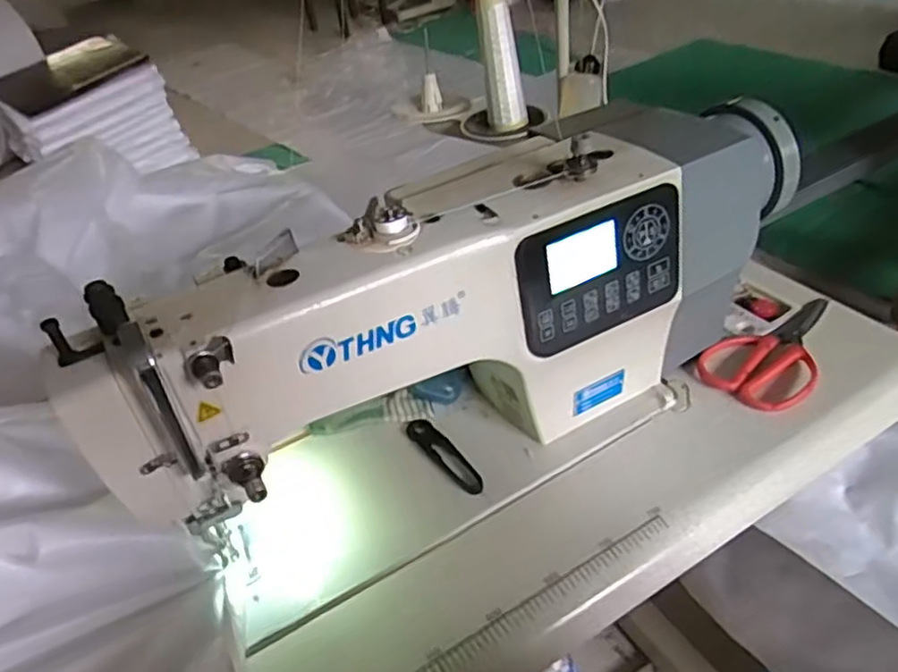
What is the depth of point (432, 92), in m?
0.990
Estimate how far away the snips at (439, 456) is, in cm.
60.5
